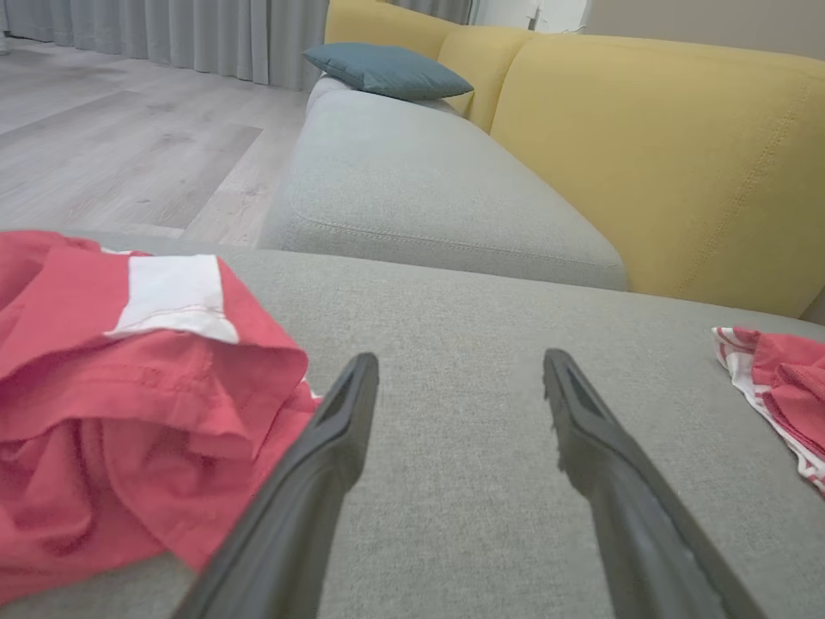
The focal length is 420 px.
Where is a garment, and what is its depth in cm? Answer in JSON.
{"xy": [112, 402], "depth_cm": 12.7}
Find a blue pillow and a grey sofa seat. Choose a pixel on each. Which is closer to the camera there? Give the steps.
Blue pillow: pixel (383, 70), depth ~ 141.8 cm
Grey sofa seat: pixel (402, 190), depth ~ 60.7 cm
Comparison: 60.7 < 141.8
Closer to the camera: grey sofa seat
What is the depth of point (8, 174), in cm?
107.4
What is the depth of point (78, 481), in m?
0.132
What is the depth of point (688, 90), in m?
0.657
